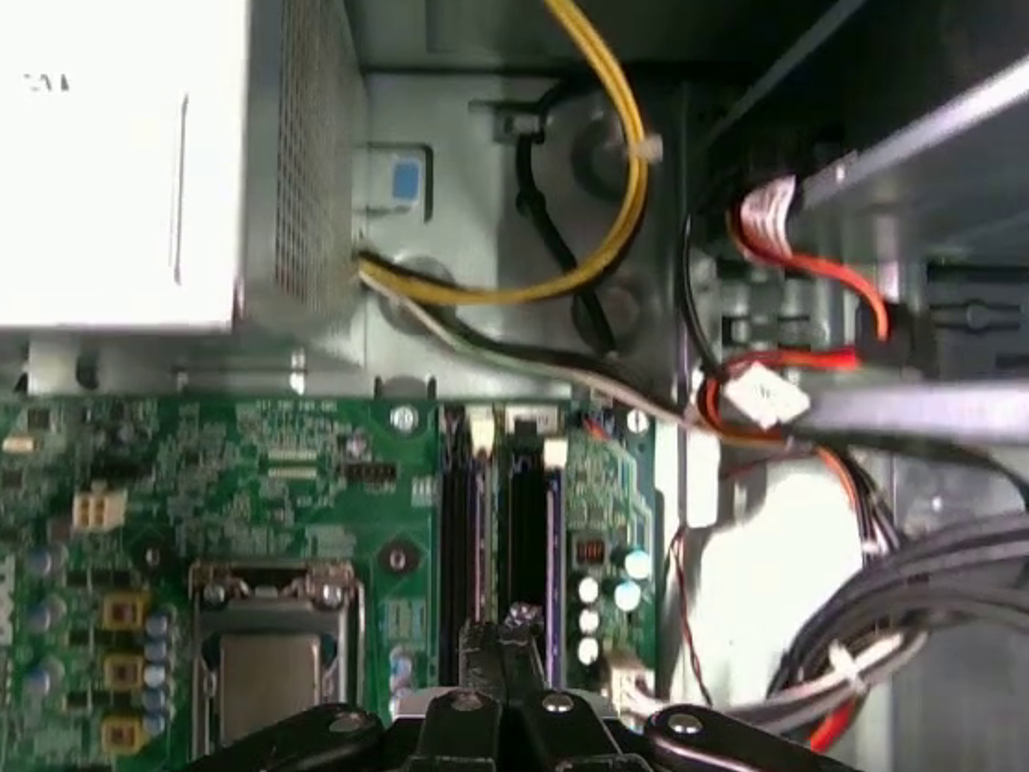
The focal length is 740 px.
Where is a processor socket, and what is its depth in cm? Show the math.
Location: (280, 624)
Opposite edges: (195, 659), (363, 655)
Size in the image = √((363 - 195)² + (659 - 655)²) = 168 px
Actual size ≈ 5.0 cm
Distance = focal length · actual size / size in the image = 740 · 5.0 / 168 = 22.0 cm
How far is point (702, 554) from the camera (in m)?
0.24
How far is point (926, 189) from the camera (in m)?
0.16
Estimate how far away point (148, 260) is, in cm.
8.7
